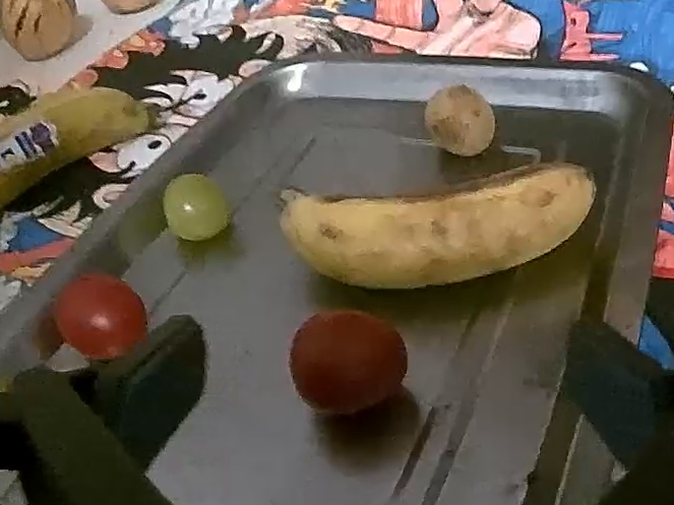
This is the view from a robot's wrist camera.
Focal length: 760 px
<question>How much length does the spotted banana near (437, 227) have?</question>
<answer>97 mm</answer>
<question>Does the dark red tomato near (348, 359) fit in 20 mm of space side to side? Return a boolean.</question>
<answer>false</answer>
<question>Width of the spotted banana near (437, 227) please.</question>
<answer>28 mm</answer>
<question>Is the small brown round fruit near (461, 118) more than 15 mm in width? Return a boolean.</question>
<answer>true</answer>
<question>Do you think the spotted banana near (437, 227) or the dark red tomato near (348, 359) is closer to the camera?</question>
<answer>the dark red tomato</answer>
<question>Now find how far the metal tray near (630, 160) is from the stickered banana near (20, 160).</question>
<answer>261 mm</answer>
